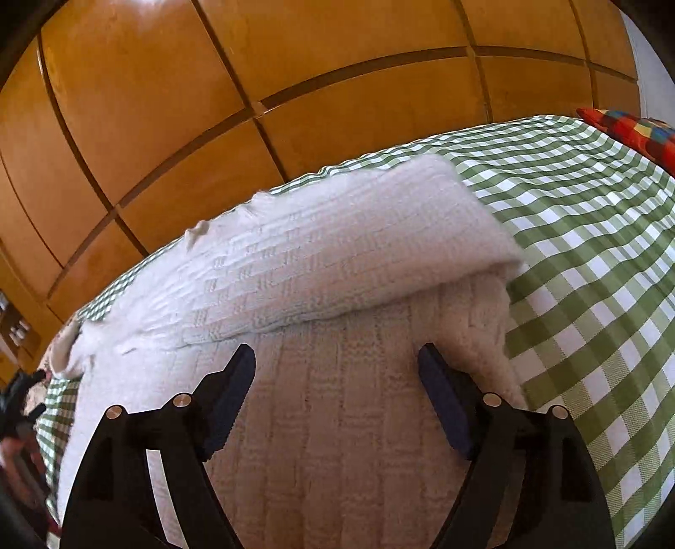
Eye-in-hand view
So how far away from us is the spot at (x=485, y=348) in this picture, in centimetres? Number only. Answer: 9.6
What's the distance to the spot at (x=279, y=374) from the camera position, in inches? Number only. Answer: 5.1
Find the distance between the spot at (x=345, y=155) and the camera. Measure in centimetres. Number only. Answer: 39.6
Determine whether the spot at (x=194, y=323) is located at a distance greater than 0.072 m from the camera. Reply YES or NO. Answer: YES
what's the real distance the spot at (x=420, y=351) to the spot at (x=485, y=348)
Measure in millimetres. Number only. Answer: 29
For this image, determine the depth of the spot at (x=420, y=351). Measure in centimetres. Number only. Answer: 10.6
